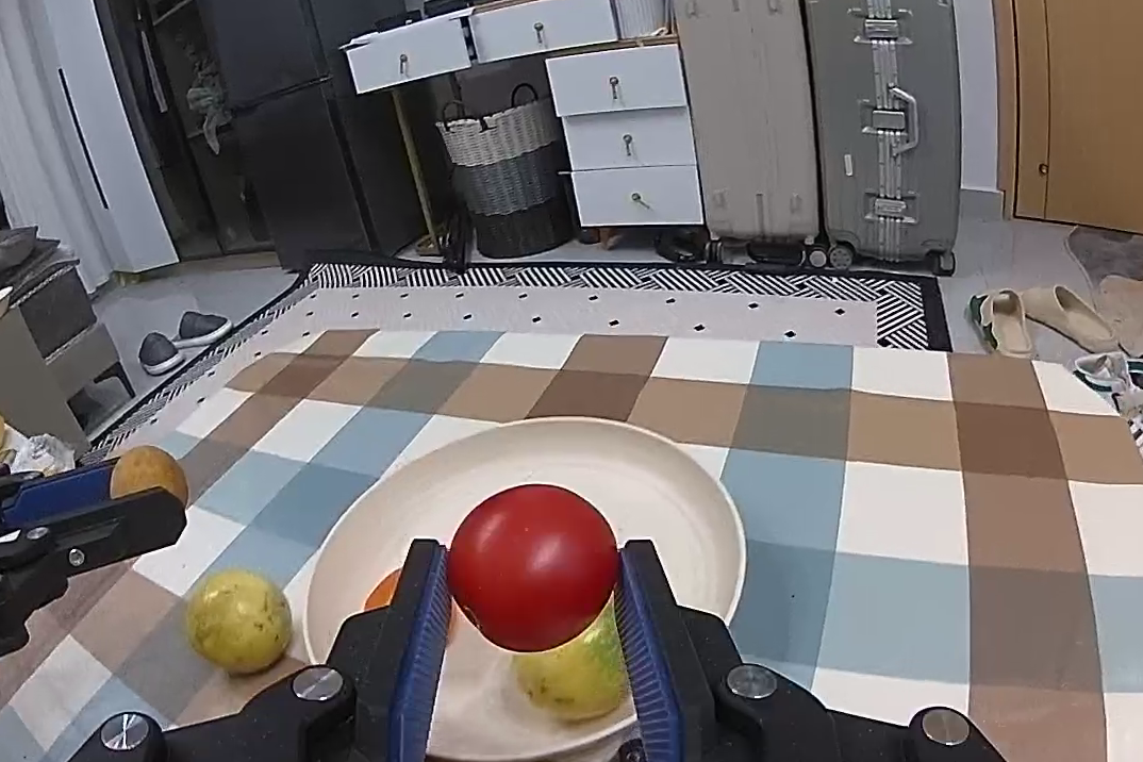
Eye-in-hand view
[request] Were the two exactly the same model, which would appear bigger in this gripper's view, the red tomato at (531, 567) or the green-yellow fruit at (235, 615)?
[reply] The red tomato.
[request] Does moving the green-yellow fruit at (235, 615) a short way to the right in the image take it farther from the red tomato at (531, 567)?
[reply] No.
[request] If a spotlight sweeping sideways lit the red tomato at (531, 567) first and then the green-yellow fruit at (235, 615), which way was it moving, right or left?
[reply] Left.
